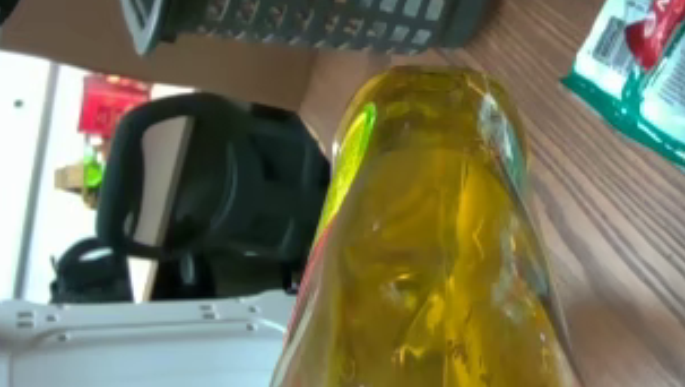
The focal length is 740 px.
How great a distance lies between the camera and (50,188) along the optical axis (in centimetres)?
278.1

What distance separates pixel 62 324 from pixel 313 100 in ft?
2.01

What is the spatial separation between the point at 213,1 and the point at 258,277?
6.679 feet

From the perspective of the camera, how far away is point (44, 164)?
107.84 inches

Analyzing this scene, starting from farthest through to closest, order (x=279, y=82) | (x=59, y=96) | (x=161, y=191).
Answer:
(x=59, y=96) → (x=161, y=191) → (x=279, y=82)

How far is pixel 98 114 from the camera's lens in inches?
97.65

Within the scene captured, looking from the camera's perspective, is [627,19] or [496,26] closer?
[627,19]

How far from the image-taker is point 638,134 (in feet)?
1.46

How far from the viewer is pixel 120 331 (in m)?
0.43

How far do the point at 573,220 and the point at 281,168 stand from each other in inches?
62.79

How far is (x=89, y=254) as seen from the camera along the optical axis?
2506 mm

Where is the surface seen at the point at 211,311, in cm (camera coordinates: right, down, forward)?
(-7.9, 7.2, 46.5)

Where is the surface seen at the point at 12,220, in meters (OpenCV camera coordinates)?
(-1.182, 0.097, 2.787)

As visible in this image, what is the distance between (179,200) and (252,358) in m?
1.77

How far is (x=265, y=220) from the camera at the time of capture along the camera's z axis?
6.908 ft

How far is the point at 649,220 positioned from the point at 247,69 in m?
0.64

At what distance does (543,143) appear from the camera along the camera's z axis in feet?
1.81

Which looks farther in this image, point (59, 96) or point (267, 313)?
point (59, 96)

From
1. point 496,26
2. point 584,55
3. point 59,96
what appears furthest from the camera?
point 59,96

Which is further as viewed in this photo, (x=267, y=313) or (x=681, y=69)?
(x=267, y=313)

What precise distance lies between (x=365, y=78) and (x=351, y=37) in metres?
0.24

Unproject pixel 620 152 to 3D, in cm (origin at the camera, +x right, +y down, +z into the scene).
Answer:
(18.8, -2.7, 47.8)

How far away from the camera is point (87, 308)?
1.455 ft
